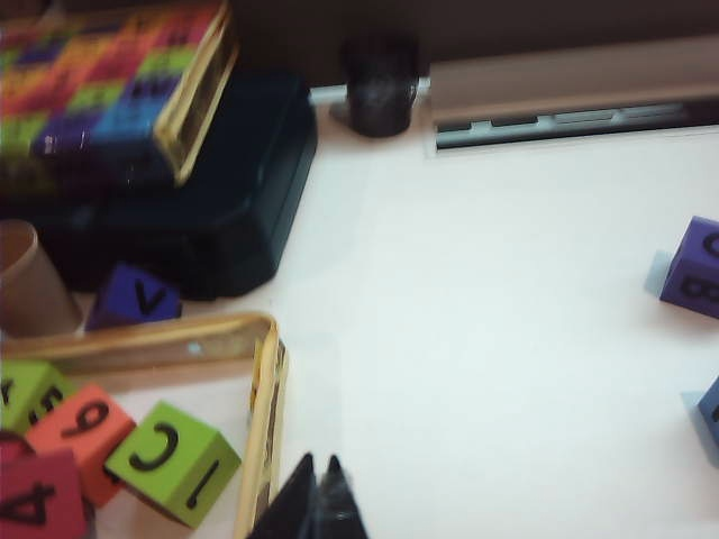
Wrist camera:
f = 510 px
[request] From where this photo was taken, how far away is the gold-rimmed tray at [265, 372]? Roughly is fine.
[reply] About 14 in.
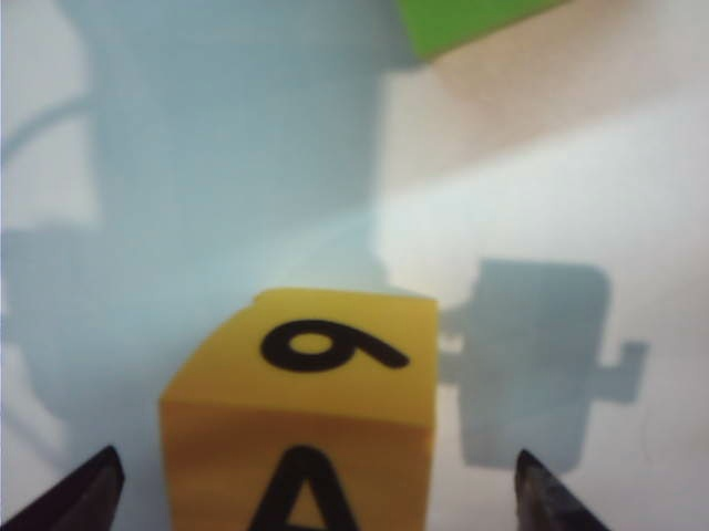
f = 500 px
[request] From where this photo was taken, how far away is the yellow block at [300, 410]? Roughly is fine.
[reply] About 3 in.
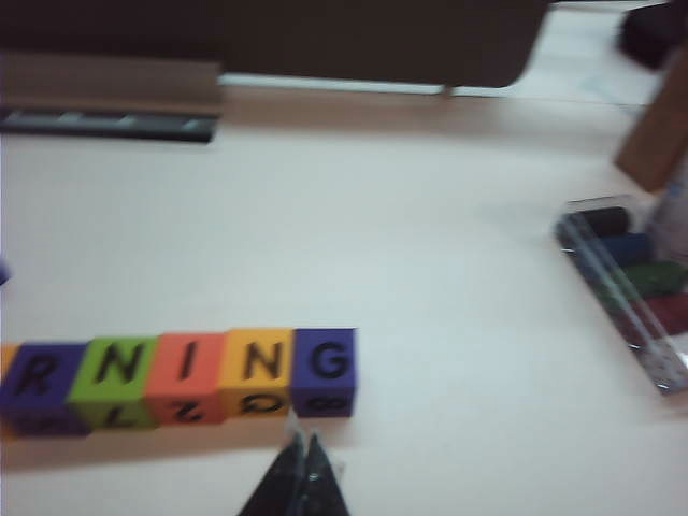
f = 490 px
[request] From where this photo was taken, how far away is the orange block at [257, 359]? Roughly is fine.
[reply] About 15 in.
